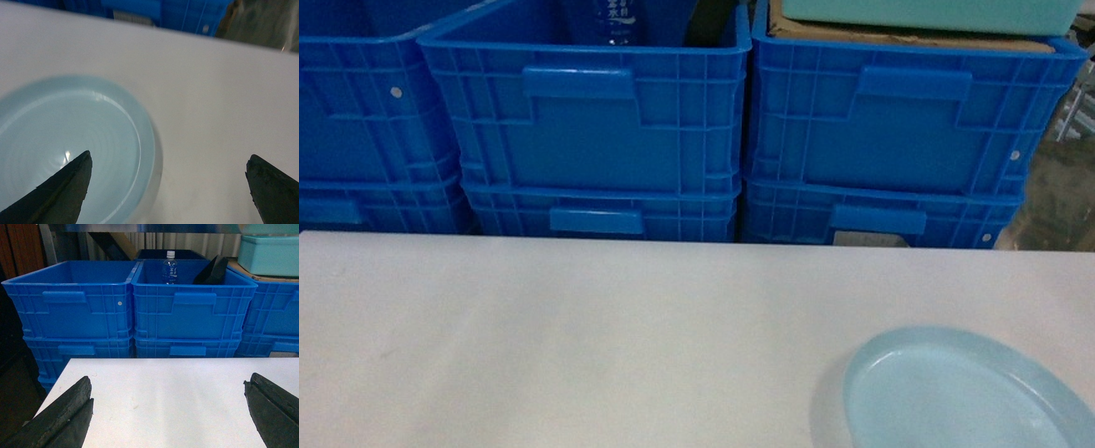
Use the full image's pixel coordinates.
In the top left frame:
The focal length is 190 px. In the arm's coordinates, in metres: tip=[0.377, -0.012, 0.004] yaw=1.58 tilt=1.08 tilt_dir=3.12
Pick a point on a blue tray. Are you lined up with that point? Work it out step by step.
Blue tray: at (70, 145)
Where the gripper would land if lowered vertically: (155, 189)
Gap right in the picture: about -0.089 m
Gap up in the picture: about 0.041 m
Picture right, in the arm's axes = (cos(yaw), sin(yaw)) = (cos(1.58), sin(1.58)) = (-0.009, 1.000)
Picture up, in the arm's axes = (-sin(yaw), cos(yaw)) = (-1.000, -0.009)
Move = gap right * picture right + gap up * picture up = -0.089 * (-0.009, 1.000) + 0.041 * (-1.000, -0.009) = (-0.040, -0.089) m
Goal = tip + move = (0.377, -0.012) + (-0.040, -0.089) = (0.337, -0.101) m
Distance to move = sqrt((-0.040)^2 + (-0.089)^2) = 0.098 m
Lined up (within 0.02 m)? 0.098 >= 0.02, so no
